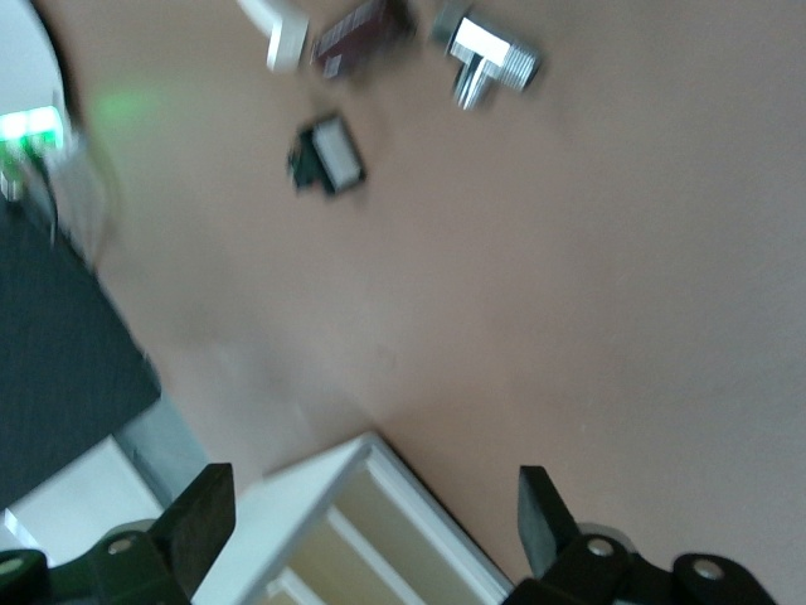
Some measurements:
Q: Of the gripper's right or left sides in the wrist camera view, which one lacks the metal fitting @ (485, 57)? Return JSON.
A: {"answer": "left"}
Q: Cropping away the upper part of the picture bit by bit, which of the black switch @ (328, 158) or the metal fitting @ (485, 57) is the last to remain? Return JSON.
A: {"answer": "the black switch"}
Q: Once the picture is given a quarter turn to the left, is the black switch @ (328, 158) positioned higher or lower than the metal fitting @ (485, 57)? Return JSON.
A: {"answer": "lower"}
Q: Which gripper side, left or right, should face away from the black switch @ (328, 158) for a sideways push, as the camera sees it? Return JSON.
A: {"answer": "right"}
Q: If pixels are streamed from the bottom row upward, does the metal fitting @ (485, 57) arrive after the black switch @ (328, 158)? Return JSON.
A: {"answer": "yes"}
